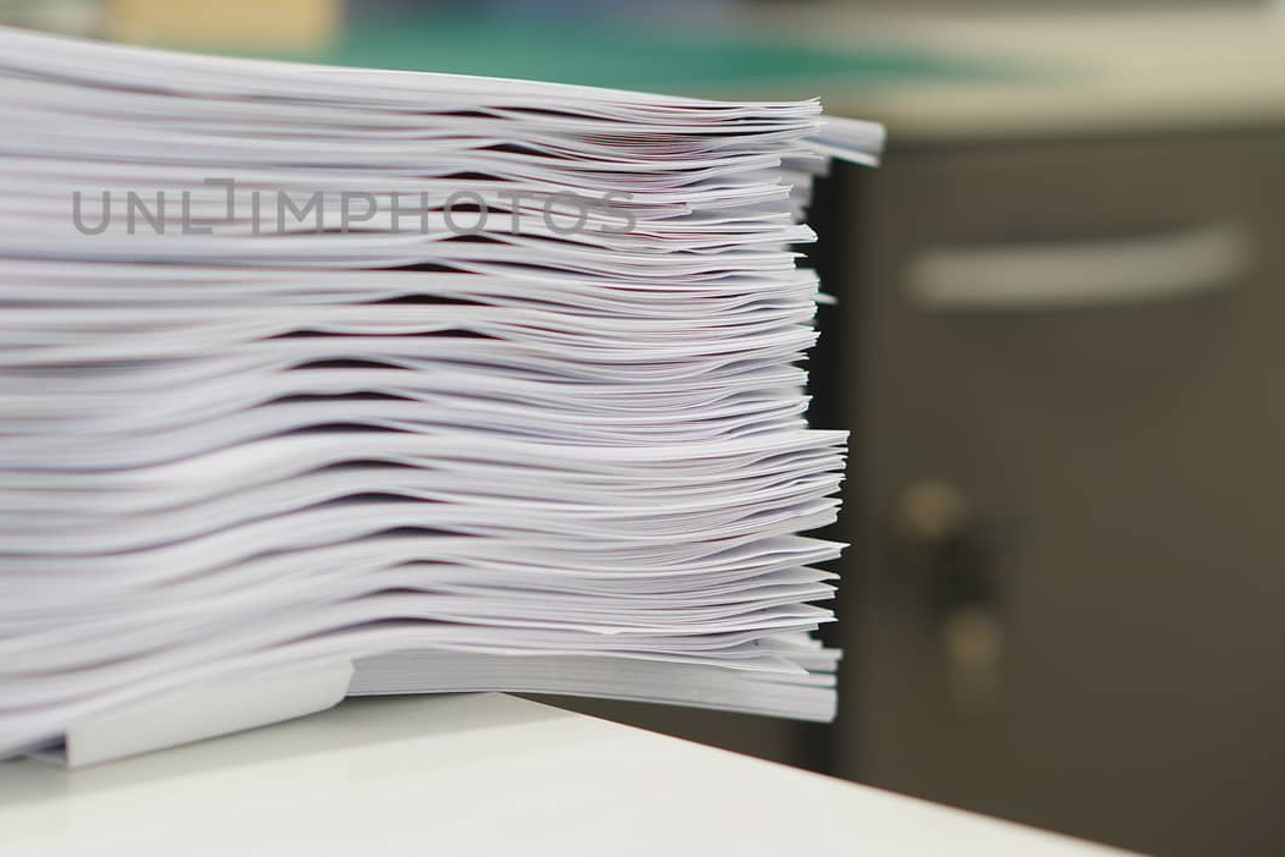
camera range to the stack of white paper at x=153, y=395: 55.1 cm.
the drawer handle depth: 101.7 cm.
camera-to-surface at x=1179, y=445 distance: 103.4 cm.
the surface at x=1066, y=158 to the drawer handle at x=1082, y=273 straight line: 4.0 cm.
